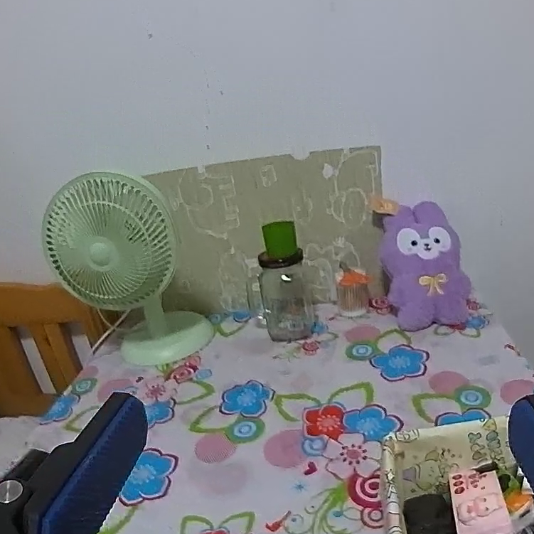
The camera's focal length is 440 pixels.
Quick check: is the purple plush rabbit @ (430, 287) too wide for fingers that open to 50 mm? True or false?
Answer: True.
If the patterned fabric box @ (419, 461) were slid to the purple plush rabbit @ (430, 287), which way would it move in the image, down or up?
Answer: up
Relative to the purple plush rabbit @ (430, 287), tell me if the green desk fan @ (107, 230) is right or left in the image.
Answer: left
